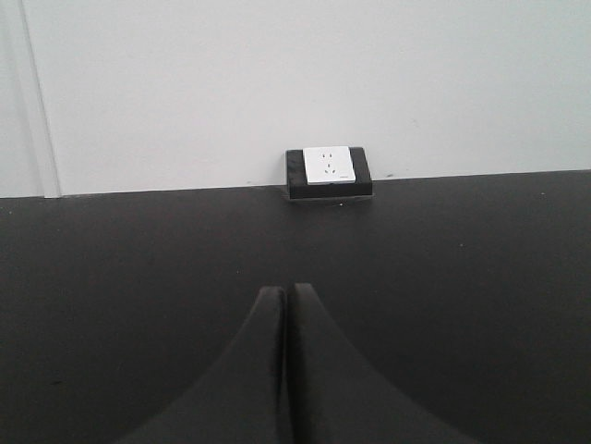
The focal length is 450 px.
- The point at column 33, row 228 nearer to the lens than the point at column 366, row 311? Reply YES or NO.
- NO
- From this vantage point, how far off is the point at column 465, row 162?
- 89 centimeters
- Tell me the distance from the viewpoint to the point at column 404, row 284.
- 52 centimeters
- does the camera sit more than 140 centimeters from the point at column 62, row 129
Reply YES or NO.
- NO
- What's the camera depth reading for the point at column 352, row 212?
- 73 centimeters
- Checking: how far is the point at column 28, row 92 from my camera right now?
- 79 centimeters
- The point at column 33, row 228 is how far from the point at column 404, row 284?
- 56 centimeters
